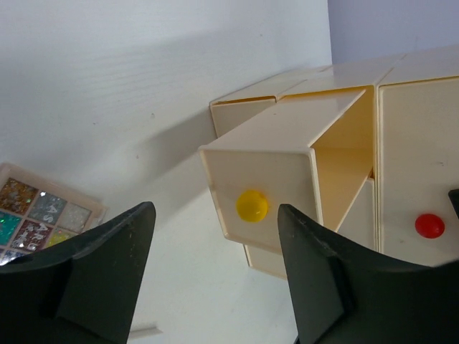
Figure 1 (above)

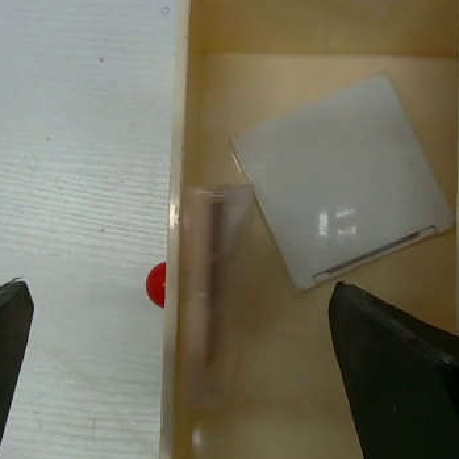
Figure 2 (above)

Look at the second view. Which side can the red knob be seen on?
left
